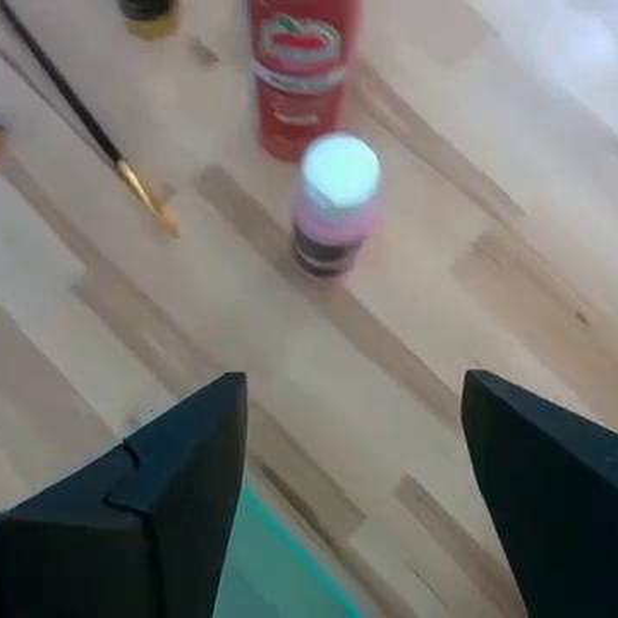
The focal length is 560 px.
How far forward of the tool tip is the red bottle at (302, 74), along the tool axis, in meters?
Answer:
Approx. 0.147 meters.
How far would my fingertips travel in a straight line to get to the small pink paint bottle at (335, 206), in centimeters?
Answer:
approx 10.0 centimeters
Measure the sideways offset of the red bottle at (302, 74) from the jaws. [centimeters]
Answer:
1.6 centimeters to the left.
